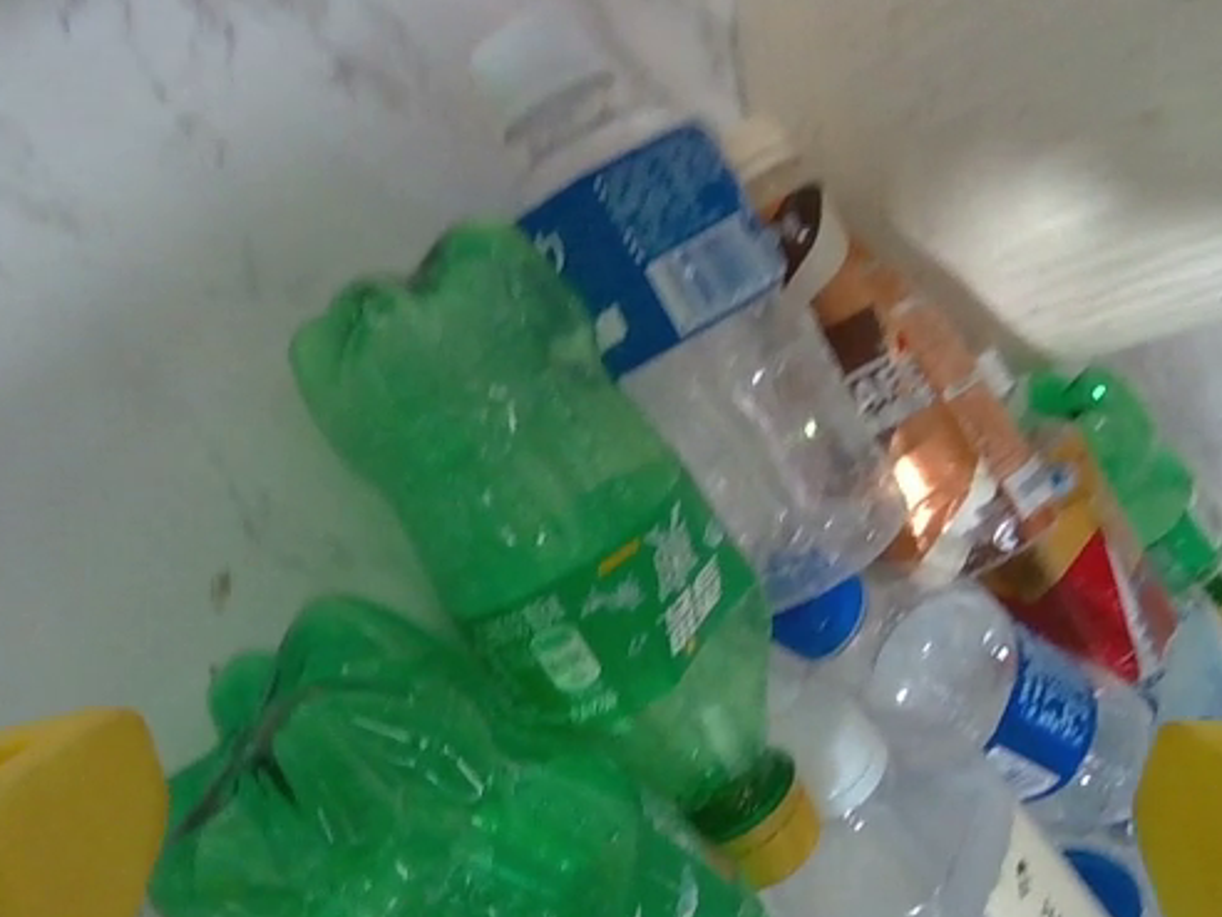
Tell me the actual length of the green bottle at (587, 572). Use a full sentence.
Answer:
Along its longest axis, the green bottle at (587, 572) measures 5.5 in.
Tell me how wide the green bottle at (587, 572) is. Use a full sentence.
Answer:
A gripper closing on the green bottle at (587, 572) needs an opening of about 2.2 in.
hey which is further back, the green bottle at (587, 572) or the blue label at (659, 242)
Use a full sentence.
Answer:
Of the pair the green bottle at (587, 572) and the blue label at (659, 242), the one farther out is the blue label.
